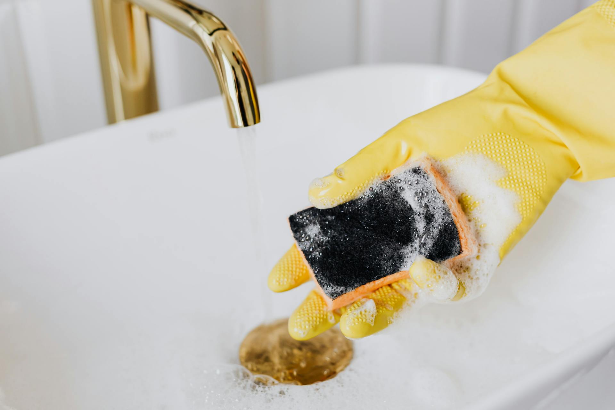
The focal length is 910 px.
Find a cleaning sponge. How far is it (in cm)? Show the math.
Position in the image: (382, 234)
Edges: (307, 264), (458, 203)
Apparent size = √((458 - 307)² + (264 - 203)²) = 163 px
True size ≈ 8.5 cm
Depth = focal length · true size / apparent size = 910 · 8.5 / 163 = 47.5 cm
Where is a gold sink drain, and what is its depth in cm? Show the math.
Position in the image: (294, 353)
Edges: (239, 349), (351, 358)
Apparent size = √((351 - 239)² + (358 - 349)²) = 112 px
True size ≈ 6.9 cm
Depth = focal length · true size / apparent size = 910 · 6.9 / 112 = 56.1 cm
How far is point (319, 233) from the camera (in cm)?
47.9
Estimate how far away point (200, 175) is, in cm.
64.4
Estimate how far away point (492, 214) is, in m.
0.492
